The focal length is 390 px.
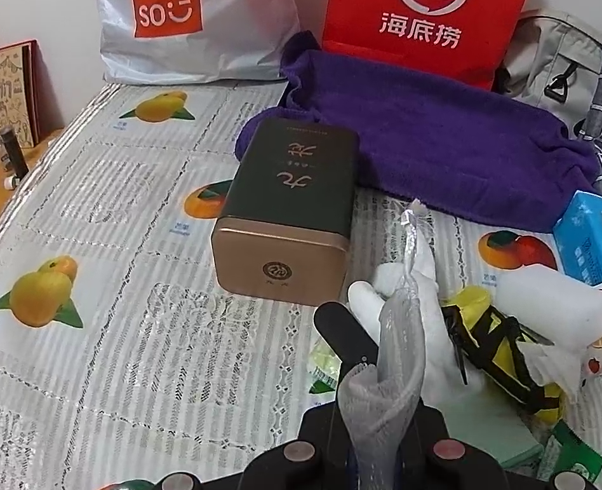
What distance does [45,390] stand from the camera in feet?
0.660

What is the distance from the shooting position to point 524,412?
0.632 feet

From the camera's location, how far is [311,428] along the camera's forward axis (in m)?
0.084

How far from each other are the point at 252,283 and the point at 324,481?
0.185m

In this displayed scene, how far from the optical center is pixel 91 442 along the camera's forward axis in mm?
186

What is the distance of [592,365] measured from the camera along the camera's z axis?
220 millimetres

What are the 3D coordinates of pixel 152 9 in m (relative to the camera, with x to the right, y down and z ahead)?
(-0.168, -0.248, 0.339)

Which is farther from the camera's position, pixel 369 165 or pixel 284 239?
pixel 369 165

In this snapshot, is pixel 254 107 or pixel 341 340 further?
pixel 254 107

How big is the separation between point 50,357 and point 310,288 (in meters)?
0.185

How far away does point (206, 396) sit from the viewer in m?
0.212

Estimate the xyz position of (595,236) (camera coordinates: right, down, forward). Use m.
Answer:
(0.235, -0.012, 0.251)

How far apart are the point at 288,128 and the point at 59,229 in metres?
0.208

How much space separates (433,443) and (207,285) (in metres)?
0.212

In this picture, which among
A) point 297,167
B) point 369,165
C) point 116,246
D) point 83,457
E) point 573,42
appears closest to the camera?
point 83,457

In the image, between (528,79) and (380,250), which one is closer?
(380,250)

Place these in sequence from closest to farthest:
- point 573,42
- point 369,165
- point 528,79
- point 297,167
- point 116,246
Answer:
point 297,167
point 116,246
point 369,165
point 573,42
point 528,79

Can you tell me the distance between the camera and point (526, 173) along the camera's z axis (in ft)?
1.249

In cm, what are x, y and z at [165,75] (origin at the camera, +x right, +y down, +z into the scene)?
(-17.0, -20.3, 42.3)

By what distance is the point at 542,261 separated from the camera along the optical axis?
0.987 feet

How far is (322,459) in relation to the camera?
0.234 feet

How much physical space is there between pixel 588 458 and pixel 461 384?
126mm

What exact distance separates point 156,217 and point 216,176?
0.066 metres
